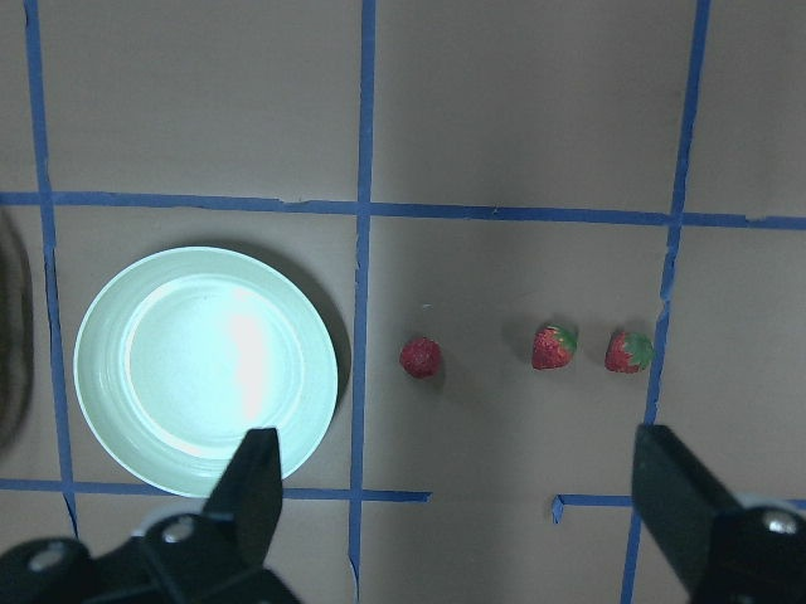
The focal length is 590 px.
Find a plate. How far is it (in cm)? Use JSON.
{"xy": [203, 346], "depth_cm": 45.6}
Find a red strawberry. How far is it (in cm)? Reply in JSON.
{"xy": [552, 349], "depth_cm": 43.7}
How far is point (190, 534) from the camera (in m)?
0.099
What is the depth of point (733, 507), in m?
0.110
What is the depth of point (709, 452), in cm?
48.5
